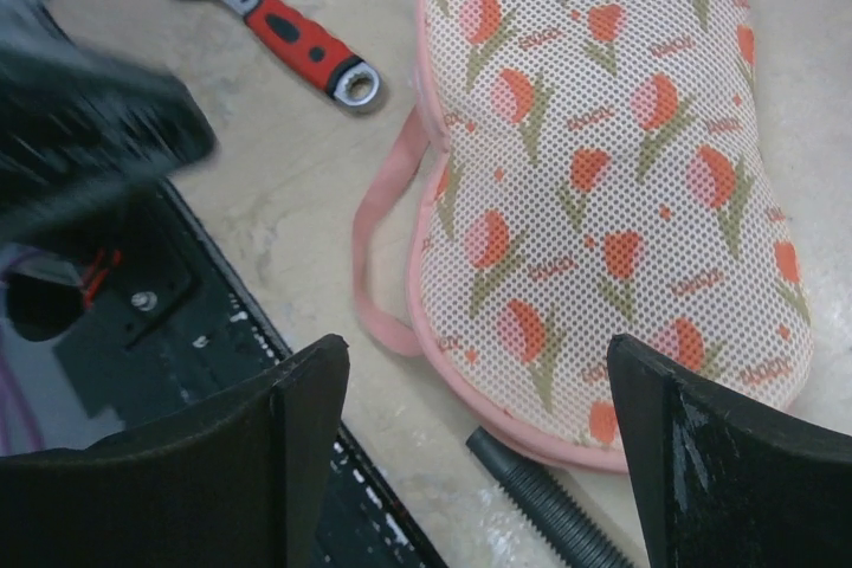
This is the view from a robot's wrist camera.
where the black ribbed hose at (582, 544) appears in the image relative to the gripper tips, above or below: below
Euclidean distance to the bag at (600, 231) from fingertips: 12 cm
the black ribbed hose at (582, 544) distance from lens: 24 cm
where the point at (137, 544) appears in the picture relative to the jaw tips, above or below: below
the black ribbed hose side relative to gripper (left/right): right
